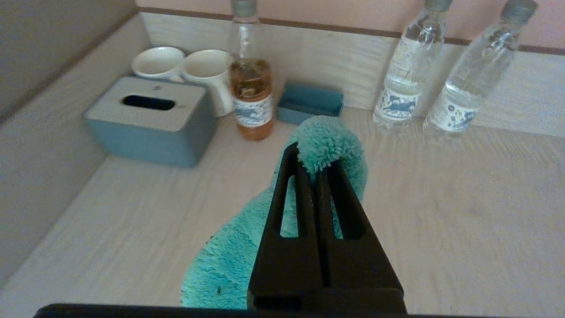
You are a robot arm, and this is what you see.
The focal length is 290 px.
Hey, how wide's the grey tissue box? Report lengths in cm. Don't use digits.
fourteen centimetres
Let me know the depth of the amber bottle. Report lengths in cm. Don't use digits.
forty-three centimetres
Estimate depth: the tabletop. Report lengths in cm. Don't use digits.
forty-one centimetres
